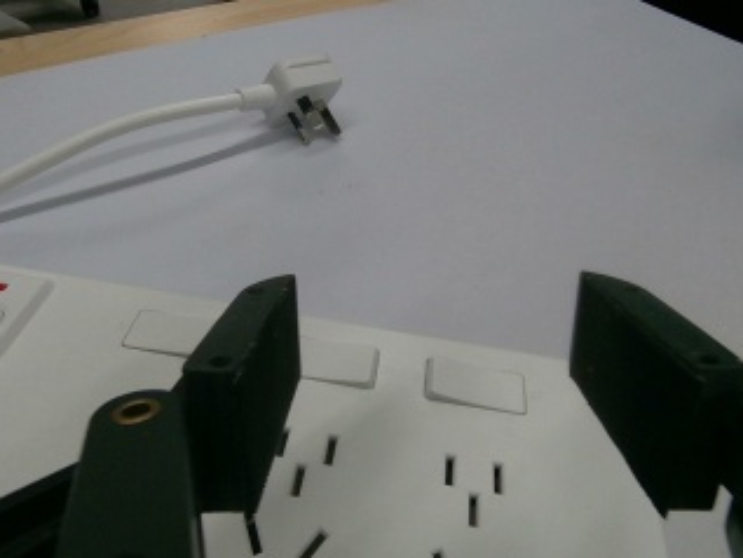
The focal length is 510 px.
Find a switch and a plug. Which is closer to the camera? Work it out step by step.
Switch: at (462, 383), depth ≈ 14.8 cm
Plug: at (303, 78), depth ≈ 24.3 cm
Comparison: 14.8 < 24.3
Closer to the camera: switch
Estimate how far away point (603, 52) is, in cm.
38.5
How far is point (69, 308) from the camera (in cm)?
15.1
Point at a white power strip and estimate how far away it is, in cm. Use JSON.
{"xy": [448, 463], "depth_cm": 13.4}
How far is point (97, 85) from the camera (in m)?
0.28
